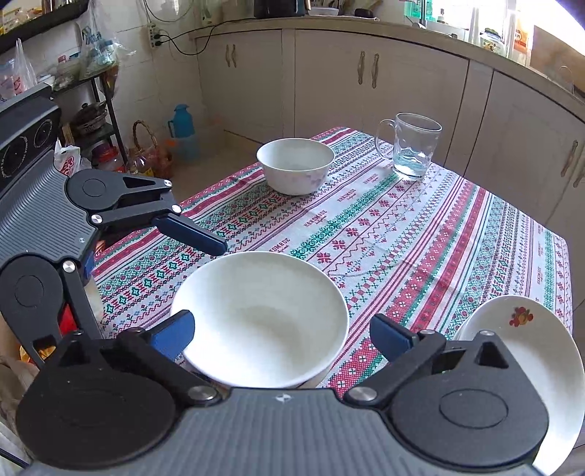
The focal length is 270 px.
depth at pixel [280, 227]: 33.9 centimetres
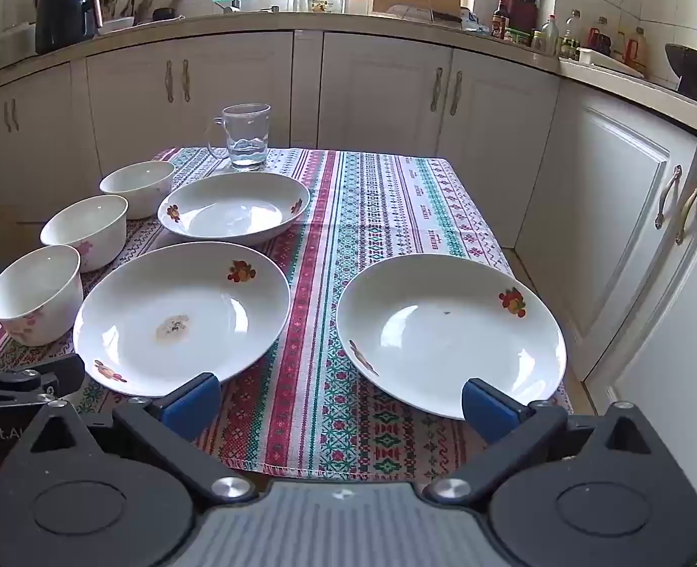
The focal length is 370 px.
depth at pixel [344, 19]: 86.8 centimetres
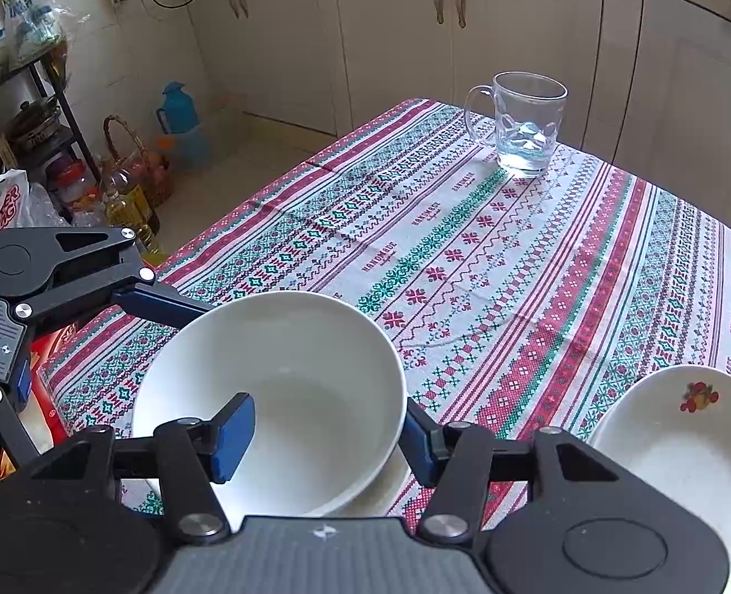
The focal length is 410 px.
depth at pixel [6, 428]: 9.4 centimetres
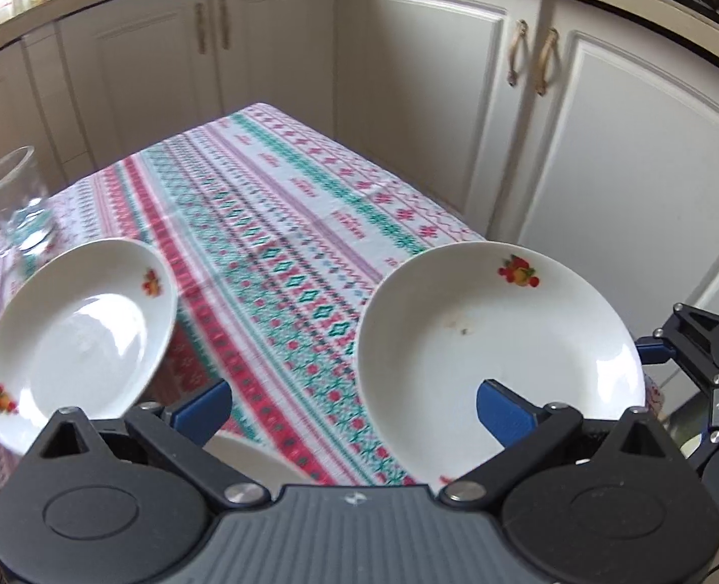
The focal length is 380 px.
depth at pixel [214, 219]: 32.9 centimetres
